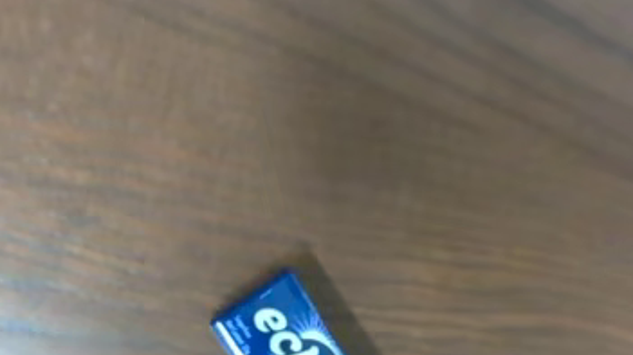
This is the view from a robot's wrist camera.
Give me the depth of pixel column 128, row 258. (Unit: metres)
I'd say 0.233 metres.
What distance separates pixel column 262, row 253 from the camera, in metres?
The depth is 0.246 metres.
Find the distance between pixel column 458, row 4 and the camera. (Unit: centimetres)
28.1 centimetres or so.
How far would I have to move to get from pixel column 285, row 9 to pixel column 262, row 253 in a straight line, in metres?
My estimate is 0.108 metres.
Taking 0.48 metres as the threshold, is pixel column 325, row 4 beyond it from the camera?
no
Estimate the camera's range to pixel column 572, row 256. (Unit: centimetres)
It's 27.9 centimetres away.
